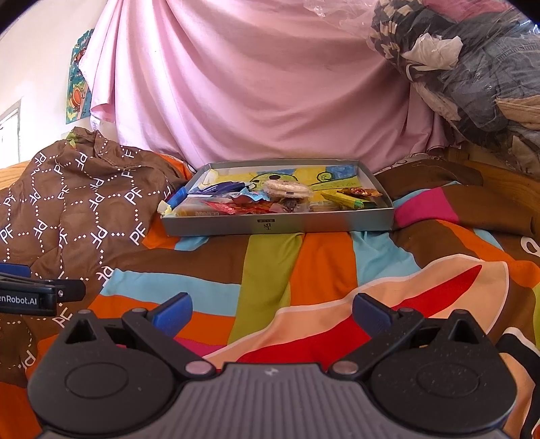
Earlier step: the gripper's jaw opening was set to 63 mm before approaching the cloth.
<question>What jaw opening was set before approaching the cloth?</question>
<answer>63 mm</answer>
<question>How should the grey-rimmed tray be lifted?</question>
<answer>Grip it firmly by the rim and keep it level so the items inside don't spill out.</answer>
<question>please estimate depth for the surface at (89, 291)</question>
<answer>0.270 m, roughly.</answer>
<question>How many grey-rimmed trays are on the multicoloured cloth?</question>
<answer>Just one</answer>
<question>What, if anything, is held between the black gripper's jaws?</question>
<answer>The gripper is not holding anything.</answer>
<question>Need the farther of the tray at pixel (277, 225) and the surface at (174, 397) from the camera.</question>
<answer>The more distant is the tray at pixel (277, 225).</answer>
